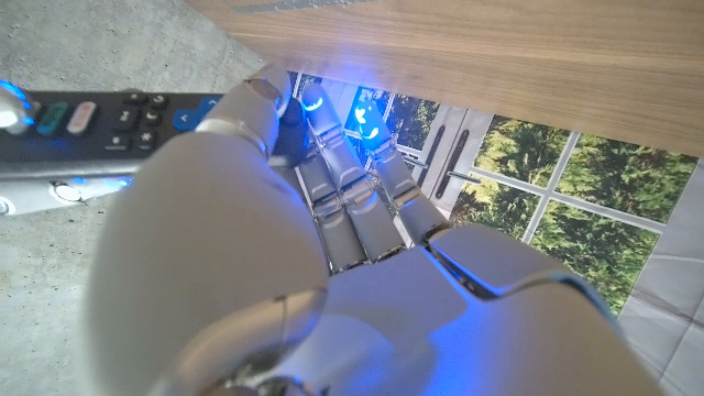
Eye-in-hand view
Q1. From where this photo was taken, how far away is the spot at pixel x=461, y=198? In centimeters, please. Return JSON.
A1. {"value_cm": 43.6}

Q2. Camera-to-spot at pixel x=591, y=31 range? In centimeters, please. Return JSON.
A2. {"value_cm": 20.1}

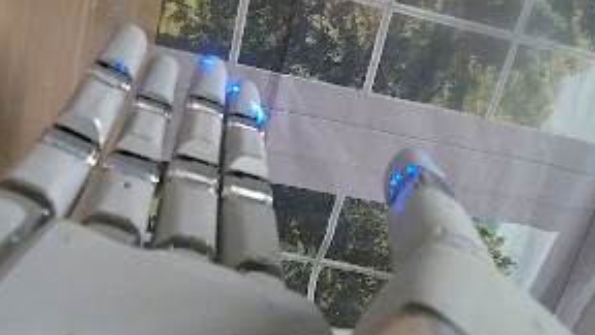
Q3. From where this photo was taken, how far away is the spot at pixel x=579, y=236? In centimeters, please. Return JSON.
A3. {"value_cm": 81.5}

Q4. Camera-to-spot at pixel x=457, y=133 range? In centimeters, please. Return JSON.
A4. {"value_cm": 71.4}

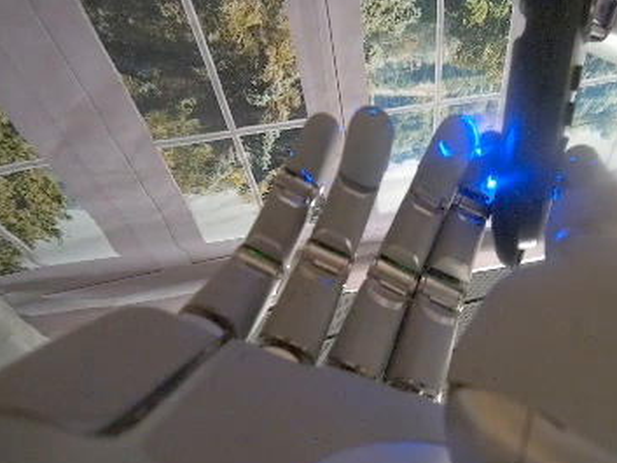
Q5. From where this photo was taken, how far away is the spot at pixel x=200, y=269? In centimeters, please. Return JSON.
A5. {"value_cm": 84.4}

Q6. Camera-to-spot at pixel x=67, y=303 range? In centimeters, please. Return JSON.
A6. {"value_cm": 87.2}

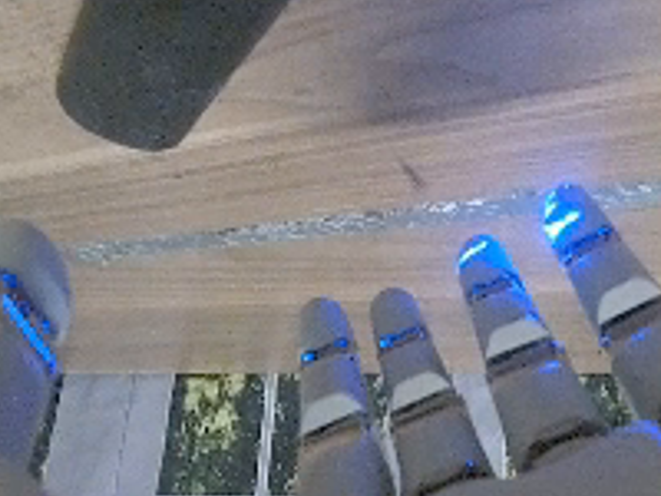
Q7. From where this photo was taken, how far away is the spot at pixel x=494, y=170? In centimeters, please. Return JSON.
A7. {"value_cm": 27.1}

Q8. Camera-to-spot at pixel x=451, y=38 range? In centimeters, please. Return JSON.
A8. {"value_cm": 21.0}

